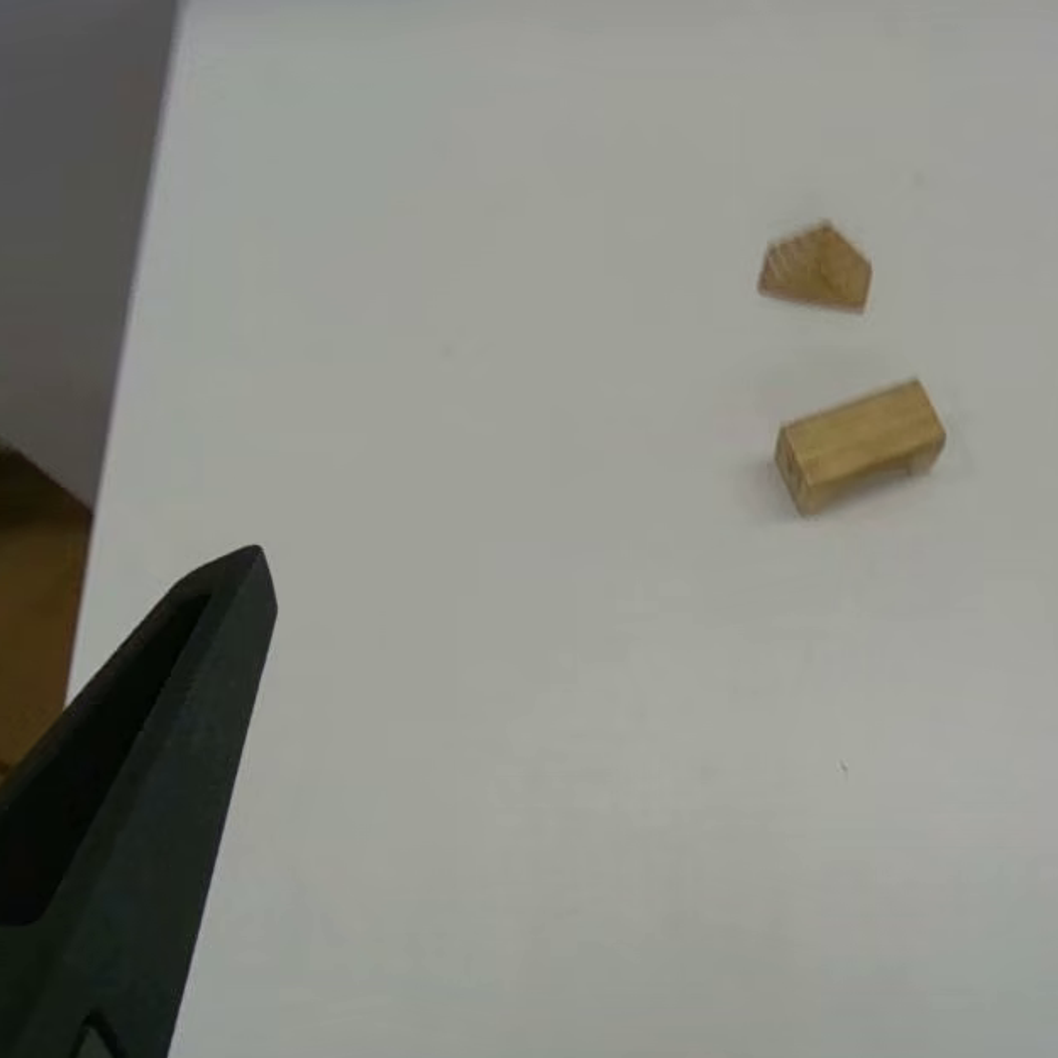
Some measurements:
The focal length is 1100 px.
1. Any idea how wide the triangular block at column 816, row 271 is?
1.9 inches
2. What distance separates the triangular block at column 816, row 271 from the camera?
18.6 inches
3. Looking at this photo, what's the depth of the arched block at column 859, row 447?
16.9 inches
